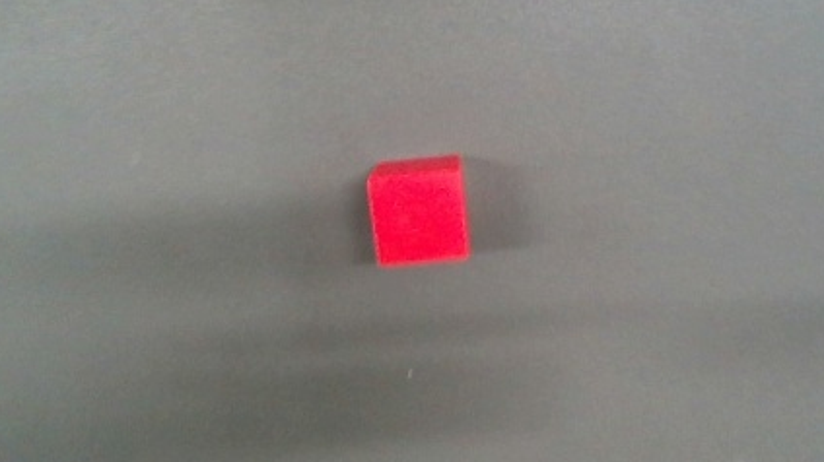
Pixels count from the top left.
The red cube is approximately 0.035 meters in width.
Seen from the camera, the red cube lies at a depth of 0.288 meters.
